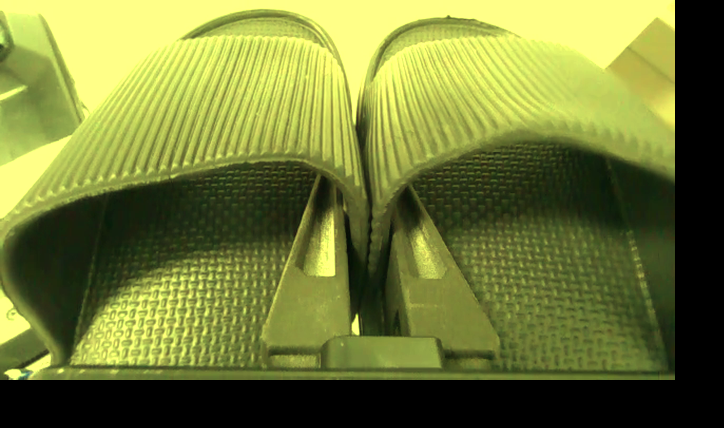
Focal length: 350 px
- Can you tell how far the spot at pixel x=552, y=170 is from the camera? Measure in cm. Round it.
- Approx. 12 centimeters
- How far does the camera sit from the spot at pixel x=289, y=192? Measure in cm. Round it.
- Approx. 12 centimeters
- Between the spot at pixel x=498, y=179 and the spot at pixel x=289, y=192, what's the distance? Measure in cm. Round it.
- Approx. 8 centimeters
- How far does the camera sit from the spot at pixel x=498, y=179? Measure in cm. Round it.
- Approx. 13 centimeters
